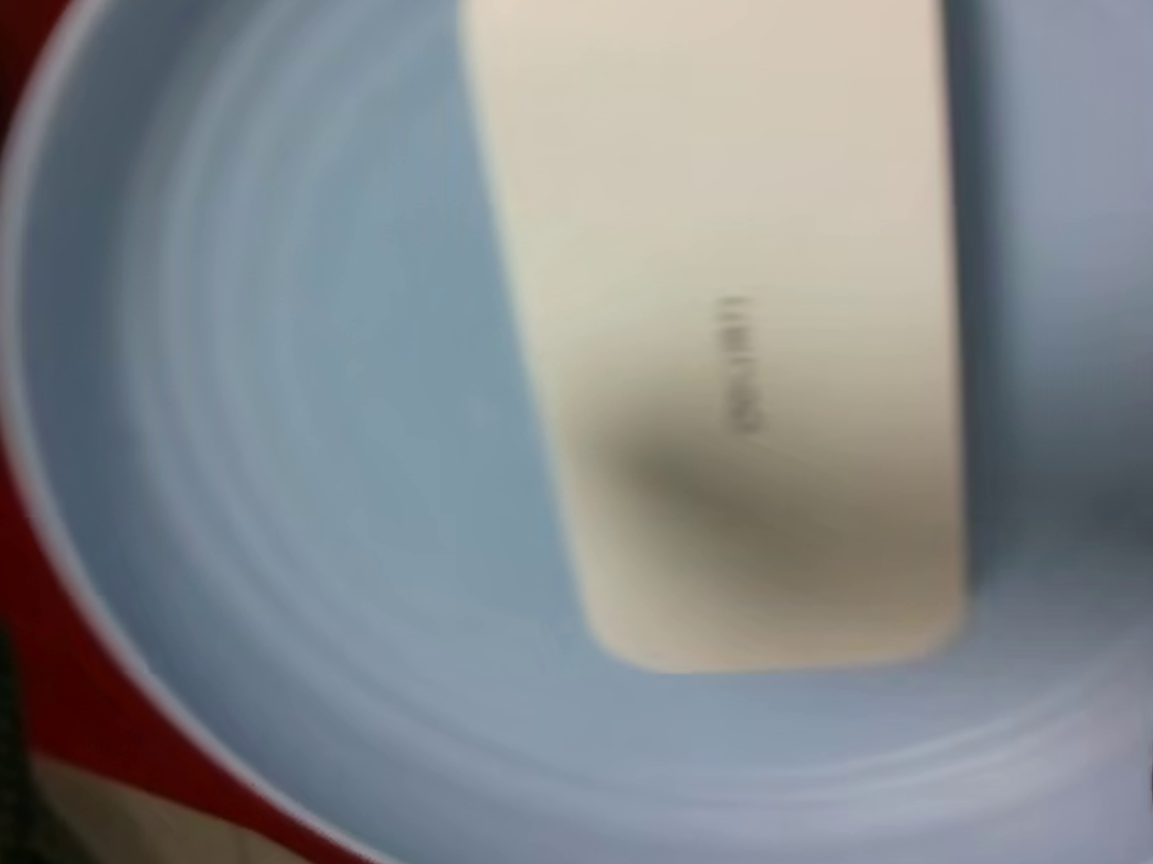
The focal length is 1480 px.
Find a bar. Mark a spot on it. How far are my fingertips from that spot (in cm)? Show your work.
Where the fingertips would meet: pixel (570, 693), depth ~ 12.0 cm
Bar: pixel (729, 264), depth ~ 20.7 cm
Ahead = object depth - fingertip depth = 20.7 - 12.0 = 8.7 cm
Right of the fingertips ~ 2.4 cm
Down from the fingertips ~ -3.8 cm
Straight-line distance = sqrt(ahead**2 + right**2 + down**2) = sqrt(8.7**2 + 2.4**2 + (-3.8)**2) = 9.8 cm
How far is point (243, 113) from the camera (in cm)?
22.2
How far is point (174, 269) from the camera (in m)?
0.237
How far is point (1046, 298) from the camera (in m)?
0.230
